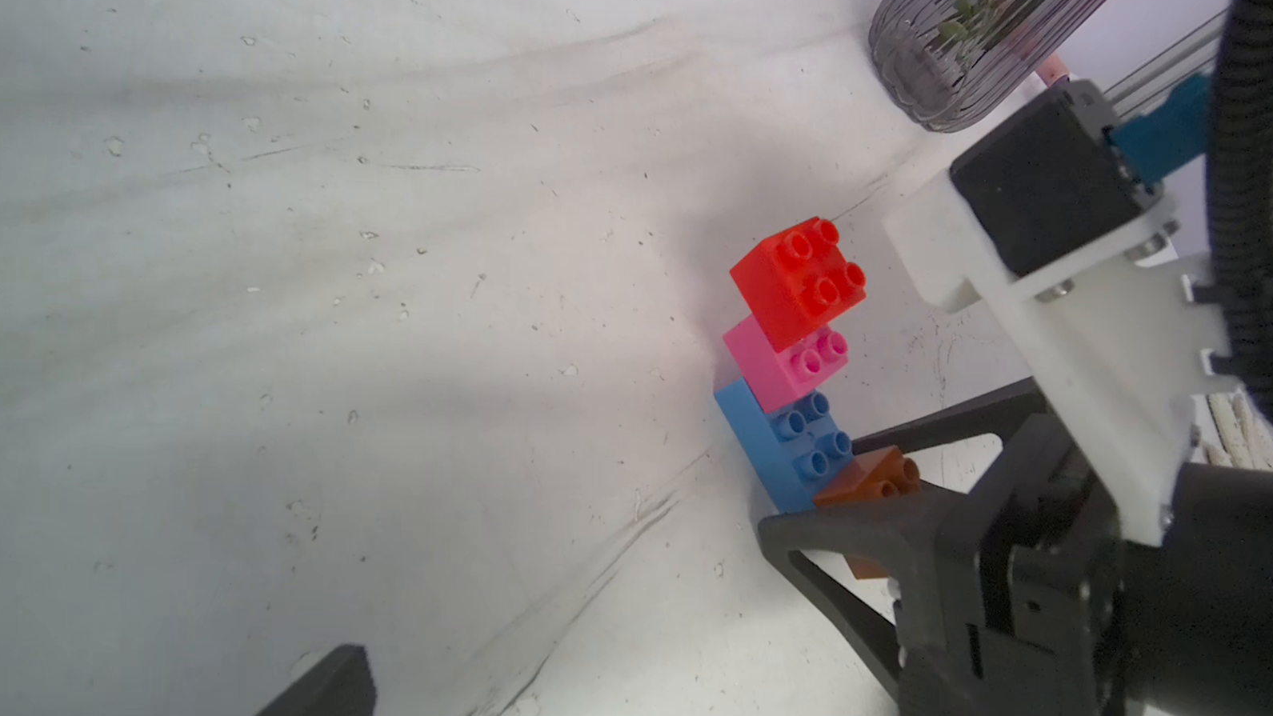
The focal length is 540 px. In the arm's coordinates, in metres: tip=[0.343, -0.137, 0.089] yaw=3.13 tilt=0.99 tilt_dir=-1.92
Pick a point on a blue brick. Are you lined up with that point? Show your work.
Blue brick: pixel (797, 446)
Where the gripper would land if lowered straight down: (531, 666)
Gap right in the image: about 0.087 m
Gap up in the image: about 0.066 m
Image right, in the arm's axes = (cos(yaw), sin(yaw)) = (cos(3.13), sin(3.13)) = (-1.000, 0.012)
Image up, in the arm's axes = (-sin(yaw), cos(yaw)) = (-0.012, -1.000)
Move = gap right * image right + gap up * image up = 0.087 * (-1.000, 0.012) + 0.066 * (-0.012, -1.000) = (-0.088, -0.065) m
Goal = tip + move = (0.343, -0.137) + (-0.088, -0.065) = (0.255, -0.202) m
Distance to move = sqrt((-0.088)^2 + (-0.065)^2) = 0.109 m
Lined up (within 0.02 m)? 0.109 >= 0.02, so no
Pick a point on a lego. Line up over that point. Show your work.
Lego: pixel (797, 280)
Where the gripper would land if lowered straight down: (531, 666)
Gap right in the image: about 0.060 m
Gap up in the image: about 0.102 m
Image right, in the arm's axes = (cos(yaw), sin(yaw)) = (cos(3.13), sin(3.13)) = (-1.000, 0.012)
Image up, in the arm's axes = (-sin(yaw), cos(yaw)) = (-0.012, -1.000)
Move = gap right * image right + gap up * image up = 0.060 * (-1.000, 0.012) + 0.102 * (-0.012, -1.000) = (-0.061, -0.101) m
Goal = tip + move = (0.343, -0.137) + (-0.061, -0.101) = (0.282, -0.238) m
Distance to move = sqrt((-0.061)^2 + (-0.101)^2) = 0.118 m
Already lined up (within 0.02 m)? 0.118 >= 0.02, so no
